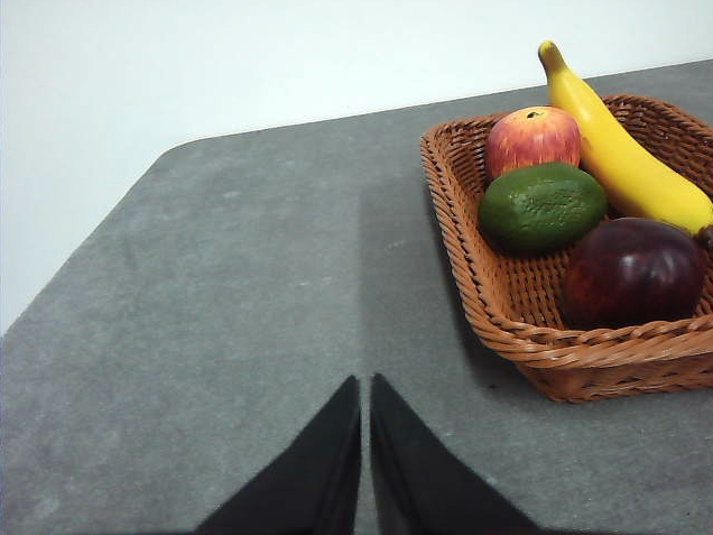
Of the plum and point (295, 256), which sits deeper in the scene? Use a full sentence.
Depth comparison of the plum and point (295, 256): the farther is point (295, 256).
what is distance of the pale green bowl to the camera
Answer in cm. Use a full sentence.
I'd need a view that shows the pale green bowl, and this one doesn't.
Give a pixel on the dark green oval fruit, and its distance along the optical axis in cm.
(543, 204), 31.0 cm
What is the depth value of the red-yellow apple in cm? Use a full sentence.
The camera's distance to the red-yellow apple comes out to 35.4 cm.
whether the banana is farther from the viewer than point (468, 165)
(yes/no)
No.
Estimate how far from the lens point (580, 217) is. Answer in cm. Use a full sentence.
The estimated depth of point (580, 217) from the camera is 31.5 cm.
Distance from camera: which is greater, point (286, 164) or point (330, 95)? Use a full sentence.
Of point (286, 164) and point (330, 95), the one farther from the camera is point (330, 95).
